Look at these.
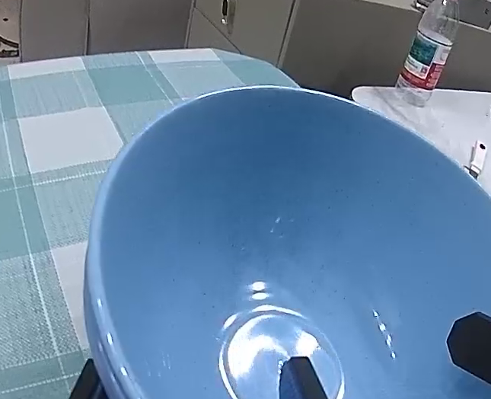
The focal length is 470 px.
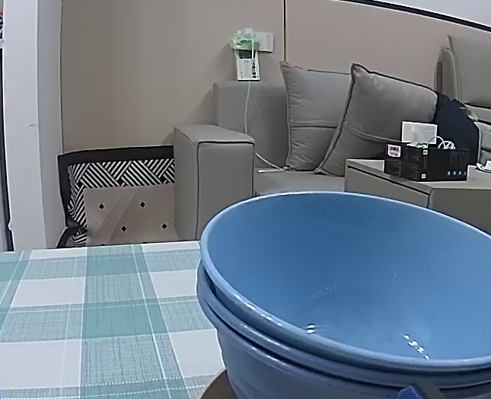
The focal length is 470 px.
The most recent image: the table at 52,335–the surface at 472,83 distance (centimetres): 249.9
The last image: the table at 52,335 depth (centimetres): 36.5
